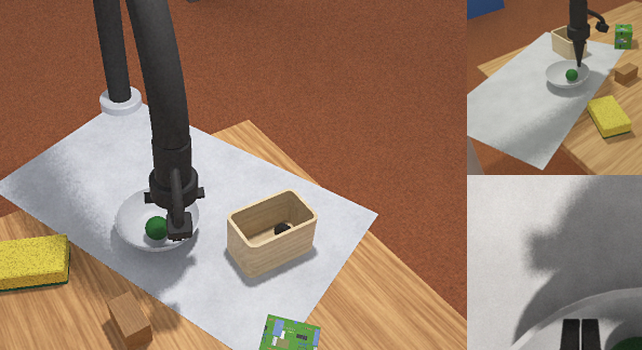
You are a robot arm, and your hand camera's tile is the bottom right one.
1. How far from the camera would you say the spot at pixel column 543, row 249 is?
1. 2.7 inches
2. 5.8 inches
2
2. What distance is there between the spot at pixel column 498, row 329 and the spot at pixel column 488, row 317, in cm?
0.9 centimeters.
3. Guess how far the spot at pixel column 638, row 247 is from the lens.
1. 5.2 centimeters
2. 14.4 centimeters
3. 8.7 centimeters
2
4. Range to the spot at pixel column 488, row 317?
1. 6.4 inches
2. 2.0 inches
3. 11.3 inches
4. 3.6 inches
1
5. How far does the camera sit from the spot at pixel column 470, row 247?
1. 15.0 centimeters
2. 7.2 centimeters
1
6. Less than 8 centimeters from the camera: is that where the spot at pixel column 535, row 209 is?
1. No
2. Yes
1
